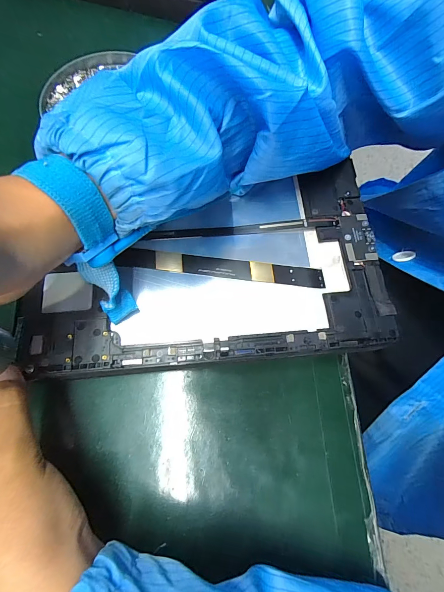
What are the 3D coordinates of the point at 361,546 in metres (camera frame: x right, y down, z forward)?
(0.085, 0.151, 0.181)

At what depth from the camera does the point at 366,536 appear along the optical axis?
18.0cm

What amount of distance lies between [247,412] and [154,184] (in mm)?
150

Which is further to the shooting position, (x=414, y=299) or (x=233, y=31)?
(x=414, y=299)

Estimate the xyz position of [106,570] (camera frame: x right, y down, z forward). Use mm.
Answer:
(-47, 111, 121)

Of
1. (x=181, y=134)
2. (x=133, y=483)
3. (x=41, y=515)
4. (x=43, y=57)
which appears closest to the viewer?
(x=41, y=515)

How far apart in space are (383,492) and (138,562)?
0.329 metres

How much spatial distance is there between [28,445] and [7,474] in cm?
1.5

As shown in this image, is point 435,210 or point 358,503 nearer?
point 358,503

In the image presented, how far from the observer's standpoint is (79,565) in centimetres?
11.9

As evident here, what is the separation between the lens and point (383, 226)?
0.334m

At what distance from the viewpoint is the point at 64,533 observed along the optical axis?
124mm

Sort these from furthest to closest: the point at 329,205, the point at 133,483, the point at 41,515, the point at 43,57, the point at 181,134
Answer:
1. the point at 43,57
2. the point at 329,205
3. the point at 133,483
4. the point at 181,134
5. the point at 41,515

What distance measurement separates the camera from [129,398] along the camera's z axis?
7.82 inches

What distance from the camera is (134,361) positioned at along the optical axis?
18.3cm

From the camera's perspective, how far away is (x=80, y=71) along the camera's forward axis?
0.272 meters

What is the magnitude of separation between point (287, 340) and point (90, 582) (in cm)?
14.3

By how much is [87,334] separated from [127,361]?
0.030m

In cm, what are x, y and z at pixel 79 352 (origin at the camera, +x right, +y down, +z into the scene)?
(-8.7, 3.5, 18.3)

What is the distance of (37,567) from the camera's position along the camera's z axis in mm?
111

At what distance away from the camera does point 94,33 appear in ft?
1.025

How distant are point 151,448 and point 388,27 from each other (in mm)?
286

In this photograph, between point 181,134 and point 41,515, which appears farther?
point 181,134
